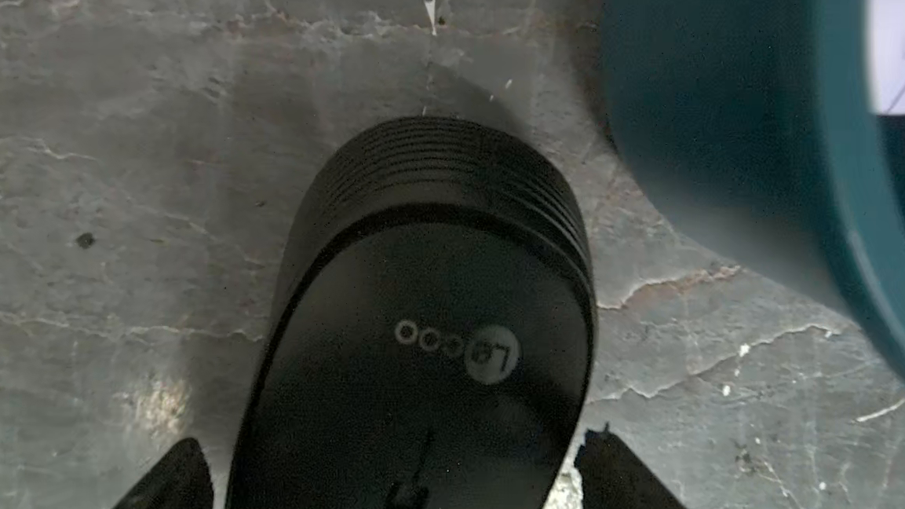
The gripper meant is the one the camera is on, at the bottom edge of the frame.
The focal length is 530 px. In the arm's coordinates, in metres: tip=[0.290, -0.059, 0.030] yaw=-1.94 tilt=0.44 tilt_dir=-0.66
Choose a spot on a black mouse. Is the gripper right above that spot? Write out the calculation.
Black mouse: at (420, 380)
Going straight down, the gripper lands at: (397, 477)
Gap right in the picture ≈ 0.003 m
Gap up in the picture ≈ 0.020 m
Picture right, in the arm's axes = (cos(yaw), sin(yaw)) = (cos(-1.94), sin(-1.94)) = (-0.361, -0.933)
Picture up, in the arm's axes = (-sin(yaw), cos(yaw)) = (0.933, -0.361)
Move = gap right · picture right + gap up · picture up = 0.003 · (-0.361, -0.933) + 0.020 · (0.933, -0.361) = (0.018, -0.010) m
New position = tip + move = (0.290, -0.059) + (0.018, -0.010) = (0.308, -0.069) m
Distance to move = √(0.018² + (-0.010)²) = 0.021 m
Lined up (within 0.02 m)? 0.021 ≥ 0.02, so no
